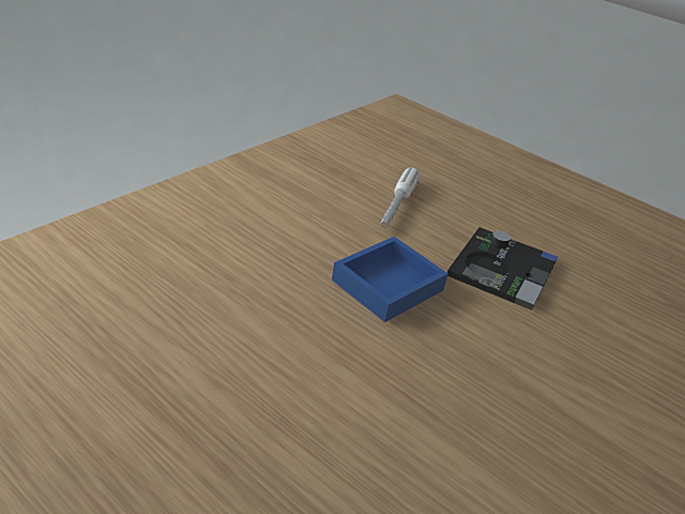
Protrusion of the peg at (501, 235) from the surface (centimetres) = 1.1
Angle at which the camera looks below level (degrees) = 36
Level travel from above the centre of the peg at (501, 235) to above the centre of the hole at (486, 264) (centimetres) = 4.8
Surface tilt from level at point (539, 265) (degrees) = 0
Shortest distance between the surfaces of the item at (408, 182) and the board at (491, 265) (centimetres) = 8.3
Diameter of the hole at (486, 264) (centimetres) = 4.6
